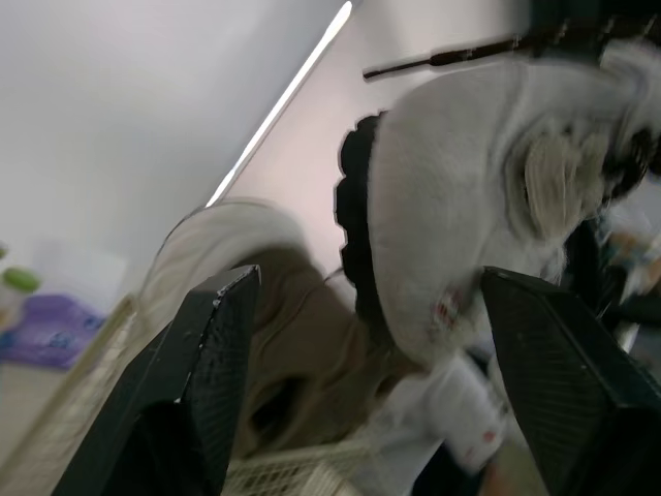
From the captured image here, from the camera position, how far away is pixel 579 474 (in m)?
0.065

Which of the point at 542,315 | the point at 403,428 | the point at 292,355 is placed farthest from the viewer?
the point at 403,428

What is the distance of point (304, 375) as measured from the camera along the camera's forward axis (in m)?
0.192

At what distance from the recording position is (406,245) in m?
0.097

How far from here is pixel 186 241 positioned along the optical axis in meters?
0.214

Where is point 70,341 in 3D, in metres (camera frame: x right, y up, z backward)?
(-0.325, -0.116, -0.498)

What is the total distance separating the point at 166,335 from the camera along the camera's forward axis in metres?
0.069

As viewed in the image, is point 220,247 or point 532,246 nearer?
point 532,246

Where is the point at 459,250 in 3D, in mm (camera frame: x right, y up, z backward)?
(31, -1, -101)

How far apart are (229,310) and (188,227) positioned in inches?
5.90

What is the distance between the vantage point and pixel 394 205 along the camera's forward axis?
96 millimetres

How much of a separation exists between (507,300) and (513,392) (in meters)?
0.020

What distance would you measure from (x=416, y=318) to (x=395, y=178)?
0.036 m

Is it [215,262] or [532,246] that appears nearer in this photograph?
[532,246]

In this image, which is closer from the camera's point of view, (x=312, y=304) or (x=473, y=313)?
(x=473, y=313)

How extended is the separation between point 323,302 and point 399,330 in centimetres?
9.9

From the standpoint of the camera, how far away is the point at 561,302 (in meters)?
0.075

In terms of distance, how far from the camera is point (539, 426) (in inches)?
3.00

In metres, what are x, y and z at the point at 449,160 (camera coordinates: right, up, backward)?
(0.028, 0.021, -0.096)

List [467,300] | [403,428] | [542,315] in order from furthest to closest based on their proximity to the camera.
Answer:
[403,428], [467,300], [542,315]

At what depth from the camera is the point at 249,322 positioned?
0.096 metres
